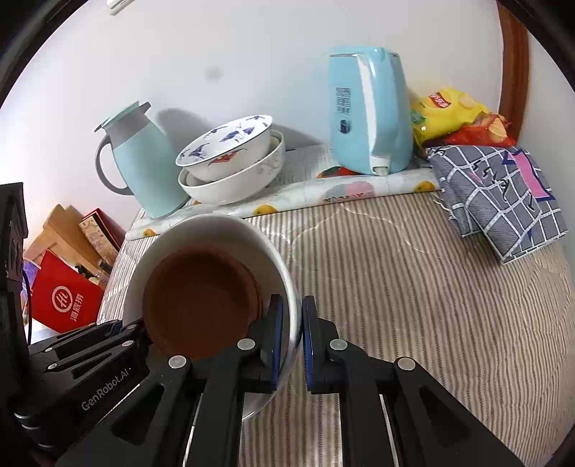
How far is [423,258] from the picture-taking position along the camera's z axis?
23.8 cm

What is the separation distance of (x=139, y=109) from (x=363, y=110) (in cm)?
38.6

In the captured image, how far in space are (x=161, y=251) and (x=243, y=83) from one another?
1.218ft

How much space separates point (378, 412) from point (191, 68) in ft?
1.670

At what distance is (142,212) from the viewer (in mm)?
451

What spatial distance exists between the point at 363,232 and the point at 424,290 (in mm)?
109

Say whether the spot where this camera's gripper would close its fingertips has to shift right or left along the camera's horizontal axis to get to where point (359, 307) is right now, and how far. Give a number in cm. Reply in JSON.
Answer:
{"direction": "right", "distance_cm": 7.2}

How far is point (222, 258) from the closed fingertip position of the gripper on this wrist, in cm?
5.0

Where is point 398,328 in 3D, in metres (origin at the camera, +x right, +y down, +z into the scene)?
(0.111, 0.088, 0.200)

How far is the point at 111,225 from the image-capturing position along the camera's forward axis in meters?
0.611

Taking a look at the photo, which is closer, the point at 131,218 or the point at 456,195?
the point at 456,195

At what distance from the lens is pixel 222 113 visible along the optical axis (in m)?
0.380

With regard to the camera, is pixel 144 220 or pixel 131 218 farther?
pixel 131 218

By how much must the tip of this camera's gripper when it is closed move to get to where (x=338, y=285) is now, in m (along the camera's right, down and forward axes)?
(0.052, 0.010, 0.117)

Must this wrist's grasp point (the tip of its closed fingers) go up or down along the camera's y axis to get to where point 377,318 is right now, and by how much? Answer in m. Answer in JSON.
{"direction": "down", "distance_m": 0.041}

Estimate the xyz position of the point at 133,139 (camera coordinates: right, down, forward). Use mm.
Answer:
(-281, -186, 285)

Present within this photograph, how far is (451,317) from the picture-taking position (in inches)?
7.37

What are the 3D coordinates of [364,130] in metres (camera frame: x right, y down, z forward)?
(0.102, -0.161, 0.270)

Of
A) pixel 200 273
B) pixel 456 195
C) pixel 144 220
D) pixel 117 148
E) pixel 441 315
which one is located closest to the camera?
pixel 200 273

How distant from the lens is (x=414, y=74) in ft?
0.968

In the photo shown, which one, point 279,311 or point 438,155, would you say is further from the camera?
point 438,155

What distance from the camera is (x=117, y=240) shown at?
0.638m

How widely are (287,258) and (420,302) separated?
17.1 centimetres

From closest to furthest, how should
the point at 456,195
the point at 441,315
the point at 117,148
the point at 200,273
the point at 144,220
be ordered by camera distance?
the point at 200,273
the point at 441,315
the point at 456,195
the point at 117,148
the point at 144,220

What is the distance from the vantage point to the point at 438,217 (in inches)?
10.42

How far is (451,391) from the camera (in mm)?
141

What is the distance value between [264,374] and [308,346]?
22 mm
